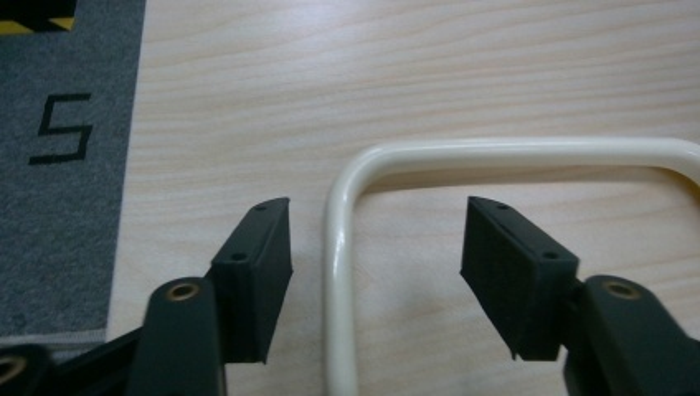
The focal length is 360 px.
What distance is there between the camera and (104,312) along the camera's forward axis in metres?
0.683

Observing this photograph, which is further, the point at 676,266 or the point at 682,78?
the point at 682,78

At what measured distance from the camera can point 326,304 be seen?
0.113m

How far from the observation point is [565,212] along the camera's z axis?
5.43 inches

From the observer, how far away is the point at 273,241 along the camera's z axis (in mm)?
81

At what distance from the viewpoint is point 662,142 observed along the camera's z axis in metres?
0.144

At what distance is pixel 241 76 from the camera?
0.505ft

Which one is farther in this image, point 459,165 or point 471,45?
point 471,45

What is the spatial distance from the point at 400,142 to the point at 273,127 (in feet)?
0.168

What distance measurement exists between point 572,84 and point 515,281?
0.135 meters

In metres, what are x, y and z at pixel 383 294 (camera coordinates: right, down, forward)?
(0.011, 0.032, 0.120)

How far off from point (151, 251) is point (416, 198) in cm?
9.6

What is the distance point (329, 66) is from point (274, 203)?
0.292 ft

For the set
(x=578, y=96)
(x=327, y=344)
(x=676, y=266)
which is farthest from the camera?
(x=578, y=96)

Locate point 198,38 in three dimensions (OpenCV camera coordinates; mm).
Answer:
(-68, -72, 161)

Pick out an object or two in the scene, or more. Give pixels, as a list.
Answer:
- cream bin ring [340, 273]

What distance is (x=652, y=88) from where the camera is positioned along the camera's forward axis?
16.9cm

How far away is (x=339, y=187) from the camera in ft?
0.428
